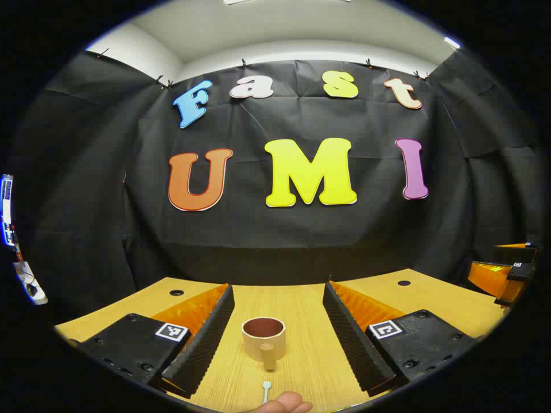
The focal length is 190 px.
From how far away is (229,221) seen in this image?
0.65 metres

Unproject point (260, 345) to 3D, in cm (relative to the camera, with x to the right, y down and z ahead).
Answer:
(-2.6, 24.9, 21.1)

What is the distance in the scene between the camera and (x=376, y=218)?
2.037 ft

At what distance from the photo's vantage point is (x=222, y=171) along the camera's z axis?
683 millimetres

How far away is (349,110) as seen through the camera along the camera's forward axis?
696mm

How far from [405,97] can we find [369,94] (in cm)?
25.5

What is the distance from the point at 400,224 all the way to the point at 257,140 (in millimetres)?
685

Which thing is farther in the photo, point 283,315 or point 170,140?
point 170,140

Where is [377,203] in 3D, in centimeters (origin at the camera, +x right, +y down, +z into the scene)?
(39.4, -1.7, 62.9)

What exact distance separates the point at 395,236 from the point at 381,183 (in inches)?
9.74

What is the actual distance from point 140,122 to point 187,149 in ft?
1.34

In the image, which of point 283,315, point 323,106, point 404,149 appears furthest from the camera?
point 323,106

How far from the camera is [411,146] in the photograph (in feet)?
2.01

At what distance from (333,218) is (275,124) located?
49.1 centimetres

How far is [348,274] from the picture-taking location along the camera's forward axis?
1.980 ft

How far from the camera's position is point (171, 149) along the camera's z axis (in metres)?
0.71

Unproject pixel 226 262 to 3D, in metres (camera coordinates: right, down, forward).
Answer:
(-0.180, 0.230, 0.624)

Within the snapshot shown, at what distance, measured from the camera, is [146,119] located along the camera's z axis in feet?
2.25

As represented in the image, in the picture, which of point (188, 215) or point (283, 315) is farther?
point (188, 215)

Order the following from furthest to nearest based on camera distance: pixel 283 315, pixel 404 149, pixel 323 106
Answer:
1. pixel 323 106
2. pixel 404 149
3. pixel 283 315

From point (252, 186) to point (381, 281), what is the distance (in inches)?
25.22

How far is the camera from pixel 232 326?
1.138 feet
